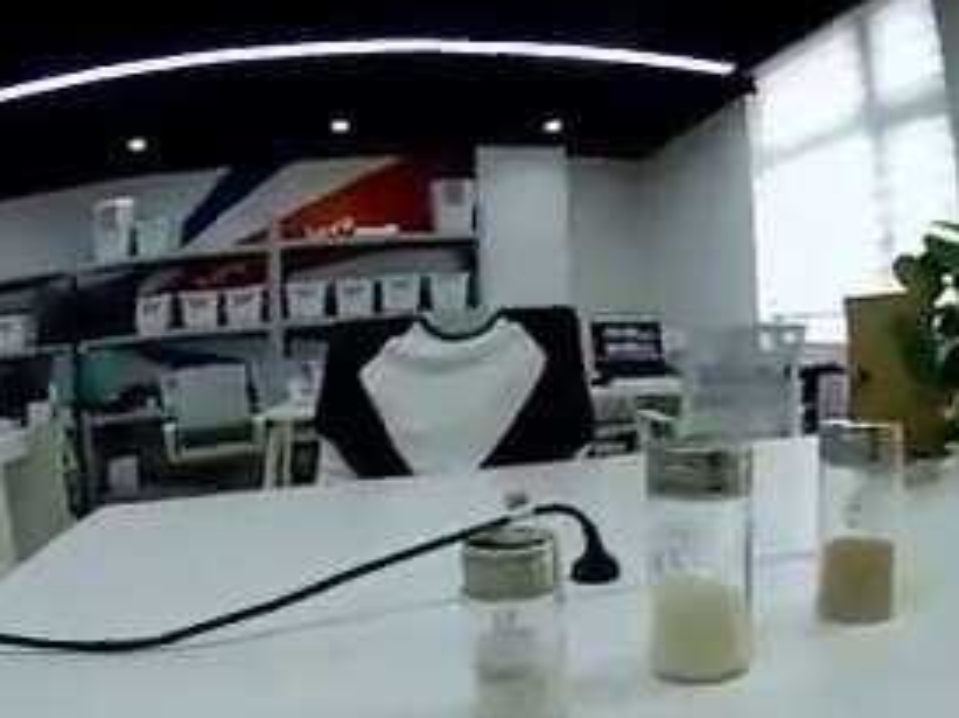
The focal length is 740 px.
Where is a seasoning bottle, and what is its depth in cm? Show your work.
Position in the image: (698, 474)
Opposite edges: (700, 439), (700, 681)
Apparent size = 681 − 439 = 242 px
Physical size ≈ 12.4 cm
Distance = focal length × physical size / apparent size = 740 × 12.4 / 242 = 37.9 cm
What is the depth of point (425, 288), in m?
4.955
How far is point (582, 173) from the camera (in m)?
5.430
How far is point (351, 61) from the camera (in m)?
4.026
